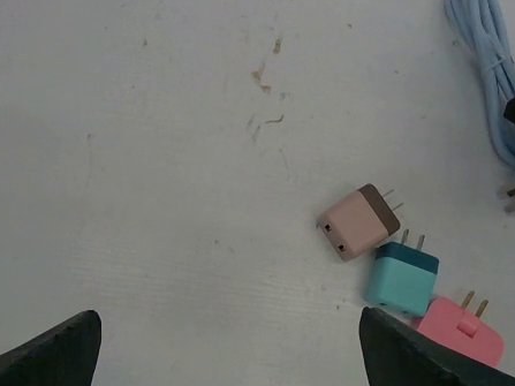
Q1. If I flick the teal plug at (403, 272) sideways toward whichever left-or-right border of the image is closest, does it go right or left?
A1. right

Q2. Bucketing x into two bins where bin 0 is the right half, which does the pink plug at (447, 324) fall in, column 1 or column 0?
A2. column 0

